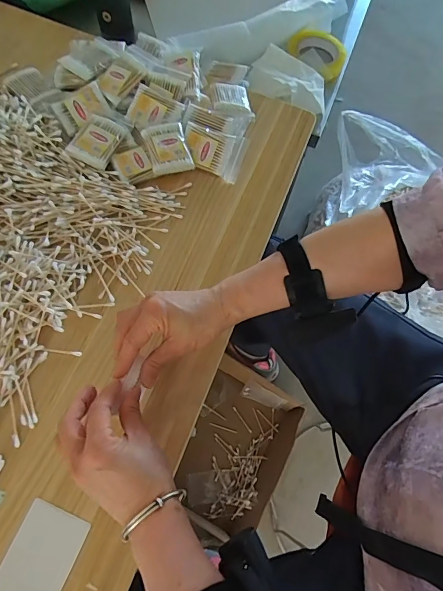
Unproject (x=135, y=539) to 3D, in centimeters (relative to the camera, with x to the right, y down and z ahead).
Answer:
(-7.0, 19.6, 31.5)

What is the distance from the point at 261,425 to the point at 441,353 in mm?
541

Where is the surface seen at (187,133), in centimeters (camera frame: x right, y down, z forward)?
(-5.0, -23.6, 57.2)

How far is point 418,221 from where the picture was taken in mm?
320

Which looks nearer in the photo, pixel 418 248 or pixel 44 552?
pixel 418 248

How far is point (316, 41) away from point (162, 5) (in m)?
0.327

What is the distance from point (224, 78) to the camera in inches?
27.41

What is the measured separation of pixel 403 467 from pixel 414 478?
0.020m

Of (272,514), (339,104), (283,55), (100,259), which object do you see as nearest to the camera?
(100,259)

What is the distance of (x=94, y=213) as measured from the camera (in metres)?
0.520

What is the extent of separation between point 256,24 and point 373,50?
74.6 cm

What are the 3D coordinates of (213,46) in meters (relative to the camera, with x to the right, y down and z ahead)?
(-0.015, -0.465, 0.733)

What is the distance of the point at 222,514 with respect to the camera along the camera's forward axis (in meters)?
0.833

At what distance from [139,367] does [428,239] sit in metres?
0.284

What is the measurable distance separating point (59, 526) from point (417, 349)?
43.2 centimetres

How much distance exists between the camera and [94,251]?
19.83 inches

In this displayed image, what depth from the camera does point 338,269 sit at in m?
0.360

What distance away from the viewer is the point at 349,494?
47.8 cm

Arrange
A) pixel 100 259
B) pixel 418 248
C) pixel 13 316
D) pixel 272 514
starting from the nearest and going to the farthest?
1. pixel 418 248
2. pixel 13 316
3. pixel 100 259
4. pixel 272 514

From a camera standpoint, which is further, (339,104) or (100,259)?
(339,104)

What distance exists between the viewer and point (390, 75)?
1281 millimetres

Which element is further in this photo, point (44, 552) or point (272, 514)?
point (272, 514)

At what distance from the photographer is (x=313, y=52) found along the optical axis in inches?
29.14
